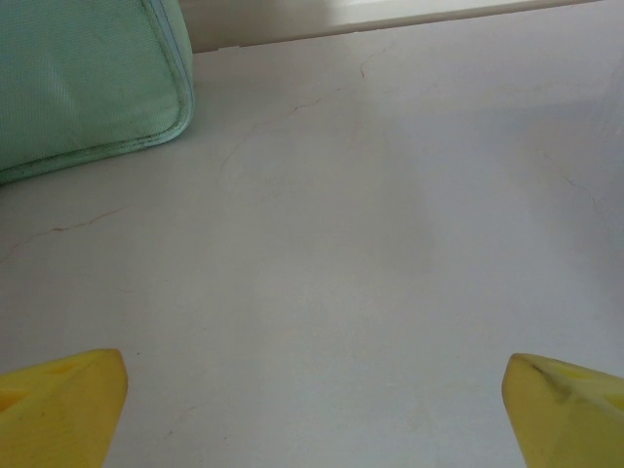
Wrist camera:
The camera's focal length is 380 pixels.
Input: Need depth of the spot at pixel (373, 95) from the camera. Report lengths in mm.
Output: ~294 millimeters
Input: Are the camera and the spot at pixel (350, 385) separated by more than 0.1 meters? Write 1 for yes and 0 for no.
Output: 1
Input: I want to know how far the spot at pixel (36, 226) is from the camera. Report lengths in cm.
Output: ~25.4 centimeters
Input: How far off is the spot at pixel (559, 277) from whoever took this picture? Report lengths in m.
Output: ~0.177 meters
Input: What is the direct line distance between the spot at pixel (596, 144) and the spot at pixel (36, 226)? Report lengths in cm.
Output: ~35.9 centimeters
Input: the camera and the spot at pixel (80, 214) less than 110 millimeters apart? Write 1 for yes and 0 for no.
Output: 0
